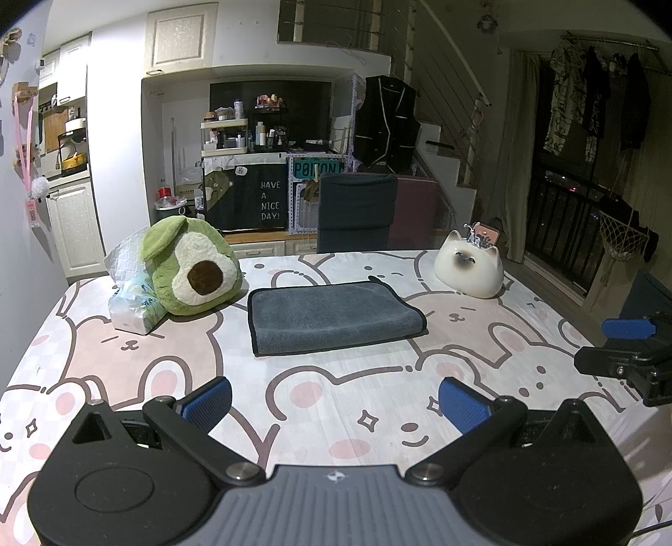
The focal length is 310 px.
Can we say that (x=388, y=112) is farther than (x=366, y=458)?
Yes

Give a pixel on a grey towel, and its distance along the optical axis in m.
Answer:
(334,317), 0.553 m

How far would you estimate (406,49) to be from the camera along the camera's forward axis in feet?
5.337

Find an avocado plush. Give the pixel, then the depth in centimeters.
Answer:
(191, 267), 51.6 centimeters

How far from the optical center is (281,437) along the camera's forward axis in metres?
0.357

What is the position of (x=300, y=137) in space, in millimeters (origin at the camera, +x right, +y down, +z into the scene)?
(-272, -1347, 2223)

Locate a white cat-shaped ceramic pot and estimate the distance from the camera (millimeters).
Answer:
(468, 269), 651 millimeters

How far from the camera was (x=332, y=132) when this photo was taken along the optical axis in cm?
225.7

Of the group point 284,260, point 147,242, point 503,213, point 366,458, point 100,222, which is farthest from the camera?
point 503,213

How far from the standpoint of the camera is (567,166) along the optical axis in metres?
2.089

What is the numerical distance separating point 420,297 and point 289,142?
2062 millimetres

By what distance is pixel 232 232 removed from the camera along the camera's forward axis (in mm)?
2205

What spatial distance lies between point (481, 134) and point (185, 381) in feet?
10.445

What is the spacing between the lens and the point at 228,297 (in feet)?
1.905

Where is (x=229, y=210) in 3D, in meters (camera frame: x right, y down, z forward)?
(-0.768, -0.703, 2.118)

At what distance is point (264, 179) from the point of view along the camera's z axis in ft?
6.724

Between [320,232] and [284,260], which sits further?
[320,232]

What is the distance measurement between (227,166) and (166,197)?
518 mm

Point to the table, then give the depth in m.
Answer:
[126, 366], 0.421 m

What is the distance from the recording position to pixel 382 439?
363mm

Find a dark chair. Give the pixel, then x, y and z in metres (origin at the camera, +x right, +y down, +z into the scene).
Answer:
[357,219], at (0.106, -0.407, 1.416)

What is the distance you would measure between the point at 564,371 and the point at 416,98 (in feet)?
6.898
